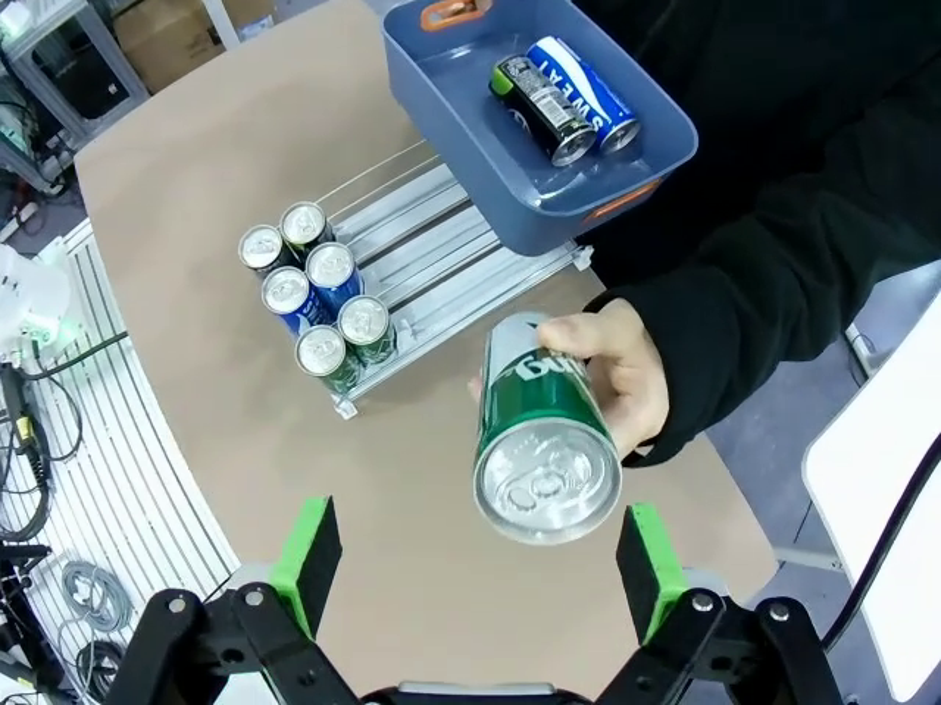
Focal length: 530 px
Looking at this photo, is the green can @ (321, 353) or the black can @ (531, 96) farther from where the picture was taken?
green can
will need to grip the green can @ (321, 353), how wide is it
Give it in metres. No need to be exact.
0.05
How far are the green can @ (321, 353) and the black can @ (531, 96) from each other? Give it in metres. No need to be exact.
0.32
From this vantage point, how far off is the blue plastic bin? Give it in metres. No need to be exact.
0.41
